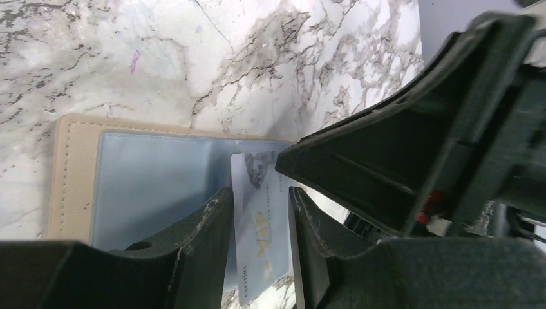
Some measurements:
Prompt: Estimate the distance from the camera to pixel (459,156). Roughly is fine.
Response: 0.12 m

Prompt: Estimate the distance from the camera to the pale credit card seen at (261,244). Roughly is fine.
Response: 0.18 m

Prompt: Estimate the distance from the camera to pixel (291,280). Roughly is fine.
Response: 0.24 m

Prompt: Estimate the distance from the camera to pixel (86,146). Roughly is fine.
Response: 0.12 m

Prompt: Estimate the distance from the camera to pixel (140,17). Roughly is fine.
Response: 0.13 m

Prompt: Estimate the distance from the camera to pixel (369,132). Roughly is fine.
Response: 0.14 m

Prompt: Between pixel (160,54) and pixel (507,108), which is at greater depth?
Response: pixel (160,54)

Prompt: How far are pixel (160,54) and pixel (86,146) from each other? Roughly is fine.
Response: 0.06 m

